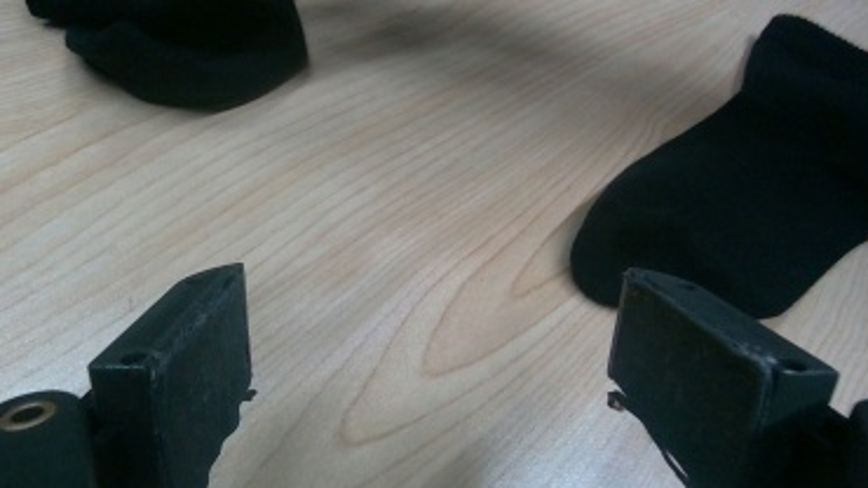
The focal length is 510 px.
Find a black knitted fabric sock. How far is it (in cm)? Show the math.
Position in the image: (742, 207)
Edge pixels: (688, 132), (826, 269)
Apparent size = sqrt((826 - 688)^2 + (269 - 132)^2) = 194 px
Physical size: about 7.5 cm
Distance from the camera = focal length * physical size / apparent size = 510 * 7.5 / 194 = 19.7 cm
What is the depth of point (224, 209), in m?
0.150
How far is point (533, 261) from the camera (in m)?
0.162
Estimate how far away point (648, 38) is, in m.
0.270
